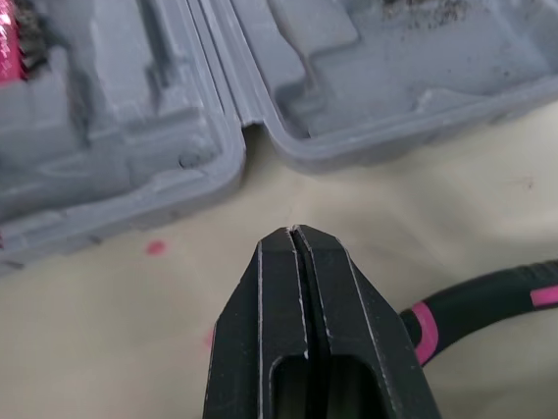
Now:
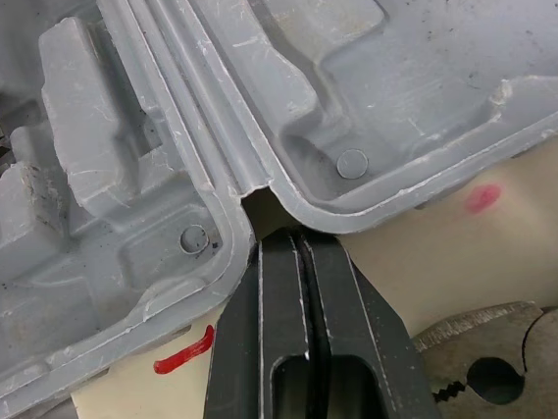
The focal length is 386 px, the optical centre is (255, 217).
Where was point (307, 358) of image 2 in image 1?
on the gripper
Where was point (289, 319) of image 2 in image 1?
on the gripper
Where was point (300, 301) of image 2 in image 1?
on the gripper
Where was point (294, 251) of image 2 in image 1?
on the gripper
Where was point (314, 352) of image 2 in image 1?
on the gripper
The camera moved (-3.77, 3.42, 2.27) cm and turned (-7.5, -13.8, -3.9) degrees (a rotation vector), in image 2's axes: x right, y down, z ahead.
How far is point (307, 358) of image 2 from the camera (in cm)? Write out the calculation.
Same point in image 1: it moves with the camera, so can't triangulate
Estimated depth ≈ 5.7 cm
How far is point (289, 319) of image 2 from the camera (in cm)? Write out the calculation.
Same point in image 1: it moves with the camera, so can't triangulate
Estimated depth ≈ 6.2 cm
